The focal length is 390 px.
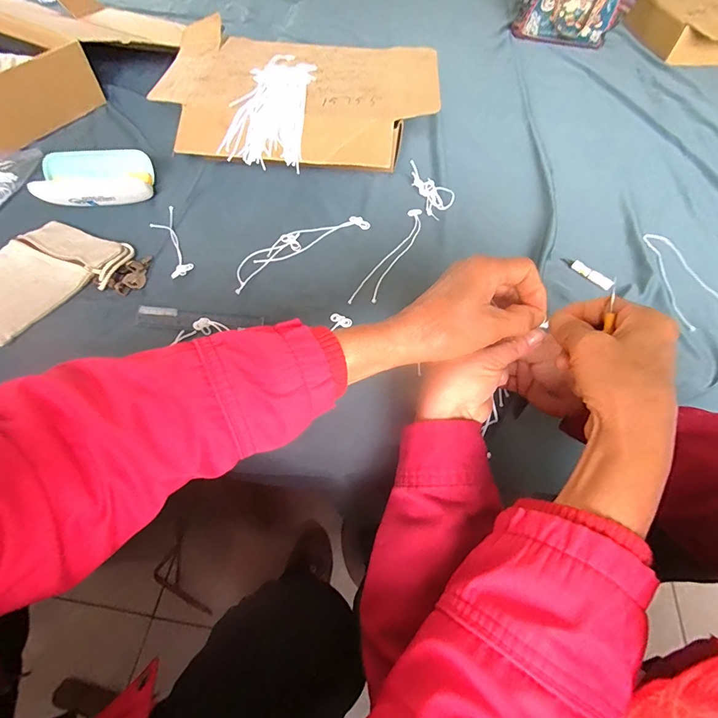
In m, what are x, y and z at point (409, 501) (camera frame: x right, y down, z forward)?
(0.038, 0.109, 0.297)

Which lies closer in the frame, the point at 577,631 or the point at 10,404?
the point at 577,631

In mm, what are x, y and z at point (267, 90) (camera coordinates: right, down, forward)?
(-144, -421, 608)

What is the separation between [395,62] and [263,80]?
0.785 feet

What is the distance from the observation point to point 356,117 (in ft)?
1.930

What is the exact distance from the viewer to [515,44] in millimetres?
996

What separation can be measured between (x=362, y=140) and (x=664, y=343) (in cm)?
48.6

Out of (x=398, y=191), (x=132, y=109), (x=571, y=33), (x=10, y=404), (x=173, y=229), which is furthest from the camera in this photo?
(x=571, y=33)

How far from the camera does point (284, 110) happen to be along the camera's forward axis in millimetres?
584

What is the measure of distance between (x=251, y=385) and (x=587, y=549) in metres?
0.215

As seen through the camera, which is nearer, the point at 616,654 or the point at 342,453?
the point at 616,654

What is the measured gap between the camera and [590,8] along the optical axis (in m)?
0.949

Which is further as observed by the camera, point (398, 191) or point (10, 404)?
point (398, 191)

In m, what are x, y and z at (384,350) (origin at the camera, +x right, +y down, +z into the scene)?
(0.019, -0.006, 0.288)

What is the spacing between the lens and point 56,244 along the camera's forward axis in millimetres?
549

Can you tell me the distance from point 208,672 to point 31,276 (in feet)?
1.675

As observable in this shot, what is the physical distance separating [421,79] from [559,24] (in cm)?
66.2

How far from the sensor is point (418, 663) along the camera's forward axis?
0.712 ft

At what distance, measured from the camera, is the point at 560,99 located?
848 millimetres

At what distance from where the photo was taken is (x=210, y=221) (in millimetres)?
567

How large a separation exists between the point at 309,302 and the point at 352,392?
0.456 feet

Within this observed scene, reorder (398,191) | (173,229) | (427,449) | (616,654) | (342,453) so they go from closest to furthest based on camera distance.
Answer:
1. (616,654)
2. (427,449)
3. (342,453)
4. (173,229)
5. (398,191)

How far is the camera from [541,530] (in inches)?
8.71
